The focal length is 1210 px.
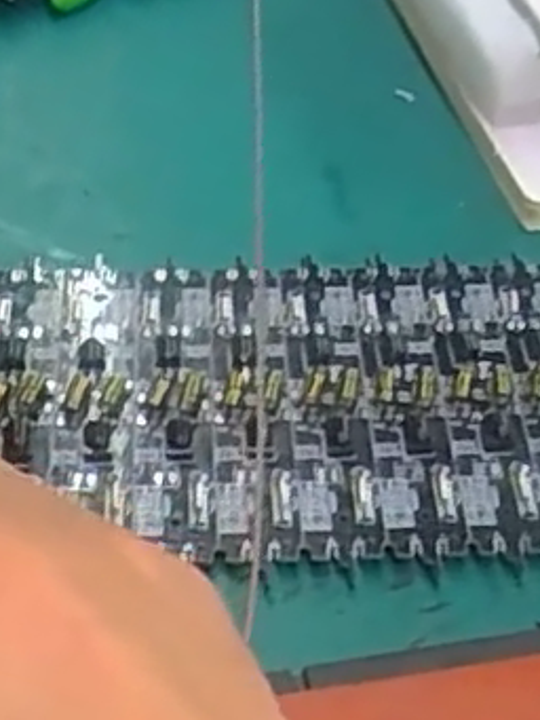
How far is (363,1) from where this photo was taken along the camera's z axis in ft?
1.312

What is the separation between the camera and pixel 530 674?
0.568 feet

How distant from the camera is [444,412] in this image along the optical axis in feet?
0.812

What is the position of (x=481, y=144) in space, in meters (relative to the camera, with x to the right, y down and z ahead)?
(0.057, -0.058, 0.323)

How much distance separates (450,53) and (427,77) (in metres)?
0.013

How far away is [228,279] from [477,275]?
0.056 metres

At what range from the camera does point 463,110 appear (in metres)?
0.334

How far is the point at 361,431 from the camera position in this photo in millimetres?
245

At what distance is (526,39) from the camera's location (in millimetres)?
320

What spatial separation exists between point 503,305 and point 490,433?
0.124 feet

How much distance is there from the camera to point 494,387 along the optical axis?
0.828ft

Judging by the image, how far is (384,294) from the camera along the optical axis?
0.268 metres

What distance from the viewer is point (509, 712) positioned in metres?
0.168

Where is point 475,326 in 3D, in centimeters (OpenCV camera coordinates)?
(4.5, -0.7, 26.4)

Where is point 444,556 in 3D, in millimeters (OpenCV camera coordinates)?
(33, 37, 229)
